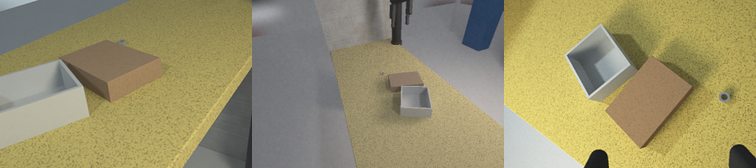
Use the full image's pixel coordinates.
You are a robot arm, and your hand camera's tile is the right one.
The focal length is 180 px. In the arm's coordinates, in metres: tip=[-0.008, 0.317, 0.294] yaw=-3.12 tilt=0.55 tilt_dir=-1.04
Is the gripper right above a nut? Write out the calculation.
Nut: pixel (725, 94)
Where the gripper would land: (695, 137)
Error right in the picture ~ 0.069 m
Error up in the picture ~ 0.082 m
Picture right, in the arm's axes = (cos(yaw), sin(yaw)) = (cos(-3.12), sin(-3.12)) = (-1.000, -0.022)
Picture up, in the arm's axes = (-sin(yaw), cos(yaw)) = (0.022, -1.000)
Move = error right * picture right + error up * picture up = 0.069 * (-1.000, -0.022) + 0.082 * (0.022, -1.000) = (-0.067, -0.084) m
New position = tip + move = (-0.008, 0.317) + (-0.067, -0.084) = (-0.075, 0.233) m
Distance to move = sqrt((-0.067)**2 + (-0.084)**2) = 0.107 m
Lined up (within 0.02 m)? 0.107 >= 0.02, so no
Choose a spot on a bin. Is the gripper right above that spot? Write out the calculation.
Bin: pixel (600, 64)
Where the gripper would land: (695, 137)
Error right in the picture ~ -0.226 m
Error up in the picture ~ 0.189 m
Picture right, in the arm's axes = (cos(yaw), sin(yaw)) = (cos(-3.12), sin(-3.12)) = (-1.000, -0.022)
Picture up, in the arm's axes = (-sin(yaw), cos(yaw)) = (0.022, -1.000)
Move = error right * picture right + error up * picture up = -0.226 * (-1.000, -0.022) + 0.189 * (0.022, -1.000) = (0.230, -0.184) m
New position = tip + move = (-0.008, 0.317) + (0.230, -0.184) = (0.222, 0.133) m
Distance to move = sqrt(0.230**2 + (-0.184)**2) = 0.295 m
Lined up (within 0.02 m)? 0.295 >= 0.02, so no
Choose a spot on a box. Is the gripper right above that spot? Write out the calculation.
Box: pixel (648, 101)
Where the gripper would land: (695, 137)
Error right in the picture ~ -0.084 m
Error up in the picture ~ 0.075 m
Picture right, in the arm's axes = (cos(yaw), sin(yaw)) = (cos(-3.12), sin(-3.12)) = (-1.000, -0.022)
Picture up, in the arm's axes = (-sin(yaw), cos(yaw)) = (0.022, -1.000)
Move = error right * picture right + error up * picture up = -0.084 * (-1.000, -0.022) + 0.075 * (0.022, -1.000) = (0.086, -0.073) m
New position = tip + move = (-0.008, 0.317) + (0.086, -0.073) = (0.078, 0.244) m
Distance to move = sqrt(0.086**2 + (-0.073)**2) = 0.113 m
Lined up (within 0.02 m)? 0.113 >= 0.02, so no
